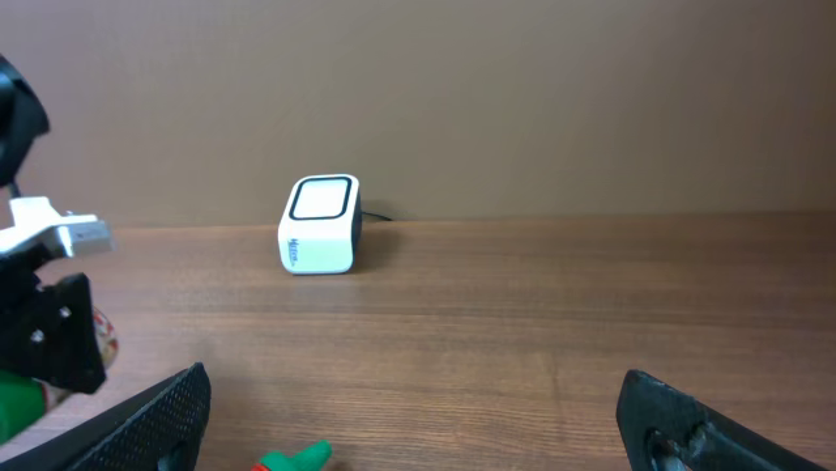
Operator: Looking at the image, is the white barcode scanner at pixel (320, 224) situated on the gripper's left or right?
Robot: left
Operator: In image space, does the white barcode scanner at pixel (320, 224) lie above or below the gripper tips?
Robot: above
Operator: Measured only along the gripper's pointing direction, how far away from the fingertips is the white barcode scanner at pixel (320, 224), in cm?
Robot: 38.6 cm
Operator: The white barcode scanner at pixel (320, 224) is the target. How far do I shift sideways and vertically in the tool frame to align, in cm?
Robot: 11.3 cm left and 12.6 cm down
